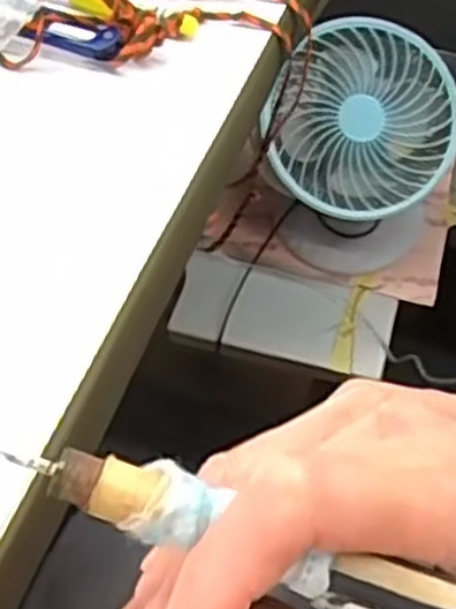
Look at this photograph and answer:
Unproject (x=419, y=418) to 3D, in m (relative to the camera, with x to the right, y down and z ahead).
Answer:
(0.048, 0.028, 0.216)

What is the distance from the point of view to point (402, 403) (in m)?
0.222

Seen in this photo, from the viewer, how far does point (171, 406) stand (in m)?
1.113

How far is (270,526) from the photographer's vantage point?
18.1cm

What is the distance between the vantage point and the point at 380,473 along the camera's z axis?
7.71 inches

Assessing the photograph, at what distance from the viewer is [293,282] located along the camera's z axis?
2.864 feet

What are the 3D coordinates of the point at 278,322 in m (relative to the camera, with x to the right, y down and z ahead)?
(0.050, 0.015, 0.843)

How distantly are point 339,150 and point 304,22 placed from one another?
0.349 meters

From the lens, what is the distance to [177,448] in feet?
3.579

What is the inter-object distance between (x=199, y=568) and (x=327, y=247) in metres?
0.717

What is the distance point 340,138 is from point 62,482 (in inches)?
24.18

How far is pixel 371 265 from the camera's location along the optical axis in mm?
872

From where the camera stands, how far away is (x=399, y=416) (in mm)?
218

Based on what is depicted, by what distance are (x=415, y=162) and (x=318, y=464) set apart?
2.041 ft

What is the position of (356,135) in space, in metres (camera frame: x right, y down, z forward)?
(0.116, -0.152, 0.758)

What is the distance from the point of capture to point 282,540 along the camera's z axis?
182mm
